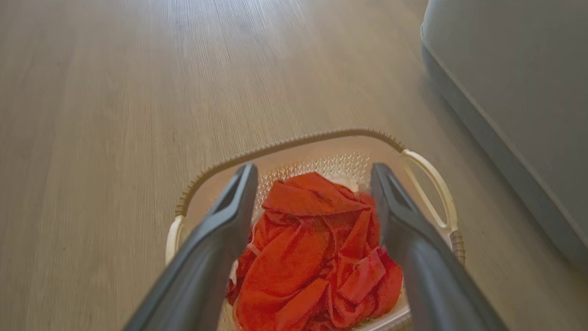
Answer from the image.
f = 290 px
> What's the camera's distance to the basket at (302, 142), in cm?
38.2 cm
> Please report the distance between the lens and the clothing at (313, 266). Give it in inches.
15.2 in
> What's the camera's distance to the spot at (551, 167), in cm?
34.7 cm
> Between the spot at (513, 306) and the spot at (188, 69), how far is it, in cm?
76.6 cm
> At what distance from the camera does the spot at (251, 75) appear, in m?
0.672 m
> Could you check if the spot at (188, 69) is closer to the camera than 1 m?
Yes
